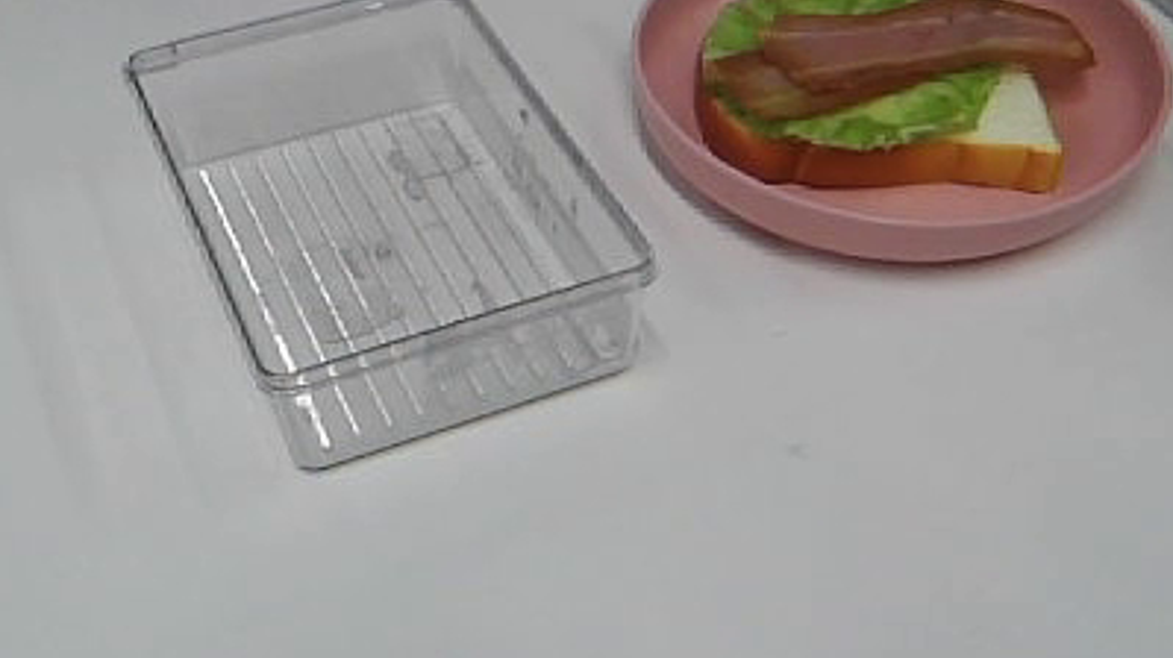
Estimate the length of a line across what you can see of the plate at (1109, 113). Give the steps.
Real size ≈ 20.4 cm
Edges: (636, 86), (1171, 86)
Apparent size = 1171 − 636 = 535 px
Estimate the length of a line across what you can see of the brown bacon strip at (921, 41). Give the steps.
Real size ≈ 12.4 cm
Edges: (766, 61), (1070, 23)
Apparent size = √((1070 − 766)² + (61 − 23)²) = 306 px
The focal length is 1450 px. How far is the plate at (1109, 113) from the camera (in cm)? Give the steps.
Distance = focal length × real size ÷ apparent size = 1450 × 20.4 ÷ 535 = 55.3 cm
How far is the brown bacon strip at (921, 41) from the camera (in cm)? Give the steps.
Distance = focal length × real size ÷ apparent size = 1450 × 12.4 ÷ 306 = 58.8 cm
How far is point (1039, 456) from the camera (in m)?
0.475
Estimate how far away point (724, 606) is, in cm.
43.6
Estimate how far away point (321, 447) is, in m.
0.469
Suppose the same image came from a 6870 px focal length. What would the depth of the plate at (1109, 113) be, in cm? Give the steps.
Distance = focal length × real size ÷ apparent size = 6870 × 20.4 ÷ 535 = 262.0 cm
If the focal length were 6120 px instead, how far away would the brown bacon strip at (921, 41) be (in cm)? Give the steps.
Distance = focal length × real size ÷ apparent size = 6120 × 12.4 ÷ 306 = 248.0 cm
